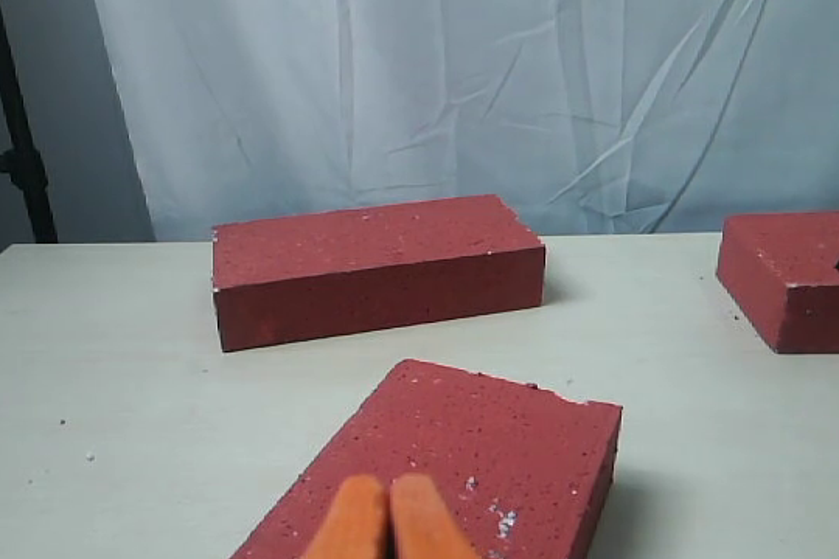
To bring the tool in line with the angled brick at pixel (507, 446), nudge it right.
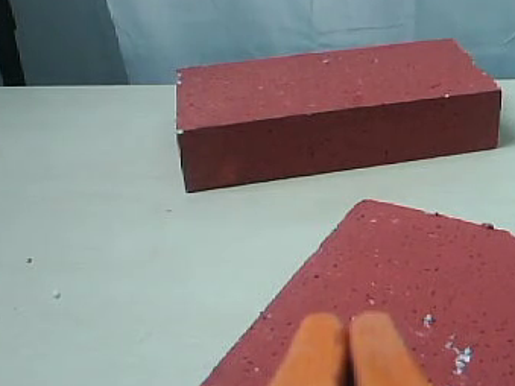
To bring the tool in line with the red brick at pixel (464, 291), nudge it right.
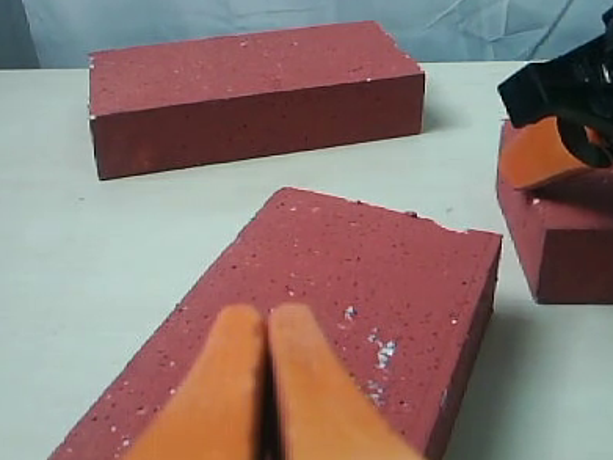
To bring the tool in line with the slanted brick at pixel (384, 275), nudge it right.
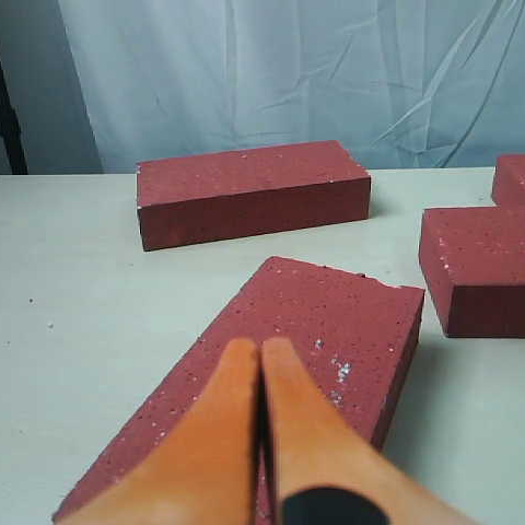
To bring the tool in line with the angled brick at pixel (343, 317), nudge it right.
